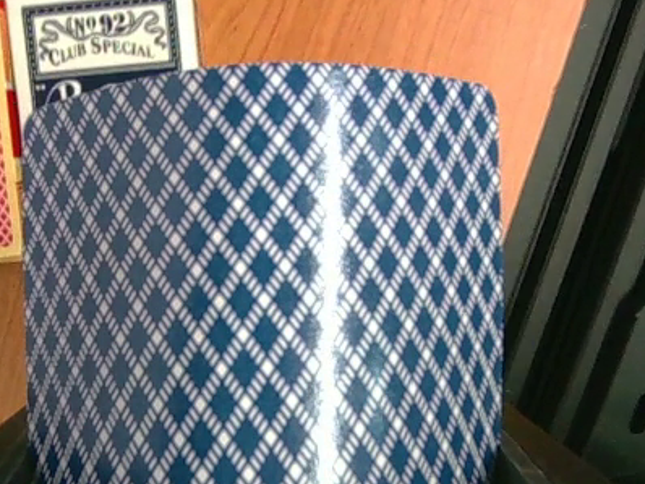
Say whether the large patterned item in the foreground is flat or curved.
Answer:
It is curved, bowing outward with a bright streak of glare down it.
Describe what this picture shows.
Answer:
A bowed playing card with a blue and white diamond-patterned back fills most of the view, with card boxes on a wood-grain surface behind it and a dark ridged object at the right.
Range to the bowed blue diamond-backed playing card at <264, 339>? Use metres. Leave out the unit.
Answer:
0.060
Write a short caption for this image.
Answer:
A curved blue diamond-backed card held up close above a wood-grain surface.
